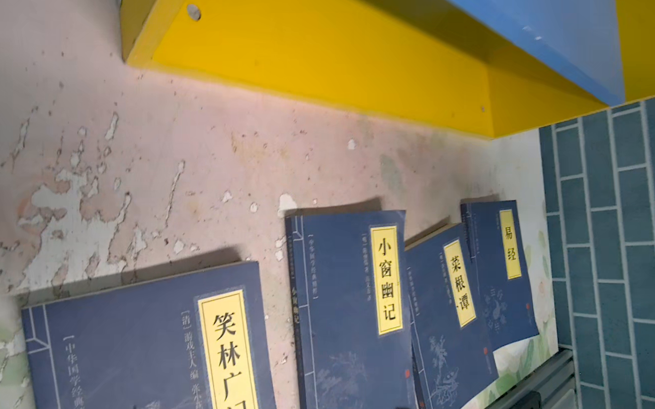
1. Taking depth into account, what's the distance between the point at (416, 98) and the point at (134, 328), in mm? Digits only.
359
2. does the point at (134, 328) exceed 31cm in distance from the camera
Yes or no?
No.
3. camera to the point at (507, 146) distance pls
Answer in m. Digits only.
0.614
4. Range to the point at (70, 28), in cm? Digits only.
17.6
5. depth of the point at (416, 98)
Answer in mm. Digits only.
410
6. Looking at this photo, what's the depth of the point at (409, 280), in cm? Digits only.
36.9
